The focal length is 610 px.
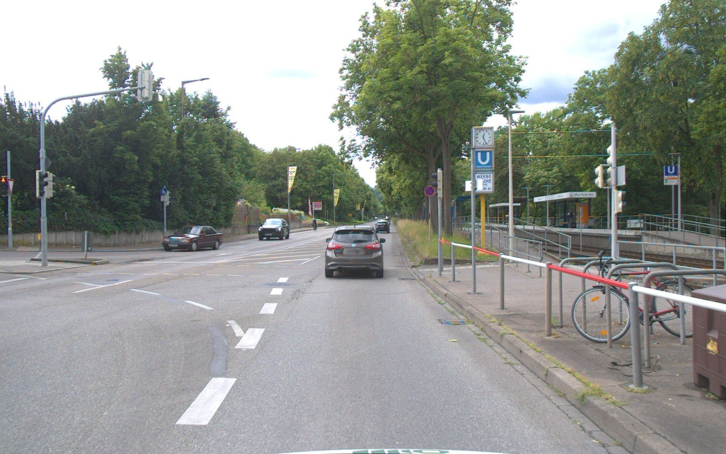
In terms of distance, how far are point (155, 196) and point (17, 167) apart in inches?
319

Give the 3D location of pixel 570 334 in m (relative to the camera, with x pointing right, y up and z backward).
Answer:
(2.66, -1.40, -8.07)

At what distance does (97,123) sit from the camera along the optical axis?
34572 millimetres

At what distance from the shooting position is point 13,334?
8.70 metres

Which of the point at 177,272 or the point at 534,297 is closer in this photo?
the point at 534,297

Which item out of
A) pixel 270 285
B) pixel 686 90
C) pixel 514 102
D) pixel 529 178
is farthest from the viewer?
pixel 529 178

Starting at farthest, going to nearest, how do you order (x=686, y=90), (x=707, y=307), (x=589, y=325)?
(x=686, y=90) > (x=589, y=325) > (x=707, y=307)

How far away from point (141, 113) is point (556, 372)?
3384 centimetres

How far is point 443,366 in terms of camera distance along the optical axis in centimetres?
671

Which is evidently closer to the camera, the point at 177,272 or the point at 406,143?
the point at 177,272

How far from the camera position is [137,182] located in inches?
1383

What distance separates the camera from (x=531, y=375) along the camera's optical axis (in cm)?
640

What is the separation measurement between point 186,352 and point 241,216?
55638 mm

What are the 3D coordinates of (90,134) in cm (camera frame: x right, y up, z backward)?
(-1498, 455, -3281)

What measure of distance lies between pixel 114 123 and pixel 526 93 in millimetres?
24376

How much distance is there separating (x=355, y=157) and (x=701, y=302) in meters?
34.0

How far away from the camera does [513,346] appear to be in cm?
784

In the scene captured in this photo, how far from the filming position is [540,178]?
77.3 metres

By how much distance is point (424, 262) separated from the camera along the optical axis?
22344 mm

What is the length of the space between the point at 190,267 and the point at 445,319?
13945mm

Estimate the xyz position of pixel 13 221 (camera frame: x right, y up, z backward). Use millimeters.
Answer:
(-16646, 106, -28547)

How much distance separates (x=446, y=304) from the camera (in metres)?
12.5

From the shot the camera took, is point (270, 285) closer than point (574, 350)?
No
